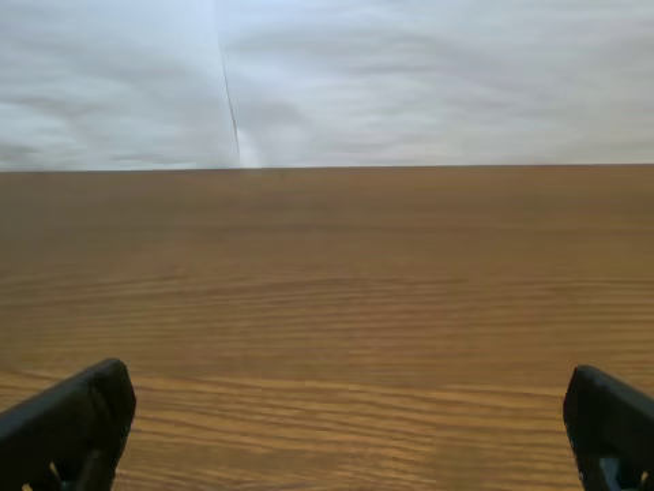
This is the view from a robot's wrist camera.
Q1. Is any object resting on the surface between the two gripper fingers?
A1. No, the surface between the gripper fingers is empty.

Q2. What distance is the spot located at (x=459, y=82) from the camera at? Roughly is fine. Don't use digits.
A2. Fifty-six centimetres.

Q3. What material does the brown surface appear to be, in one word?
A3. Wood

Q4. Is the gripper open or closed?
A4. The gripper is open.

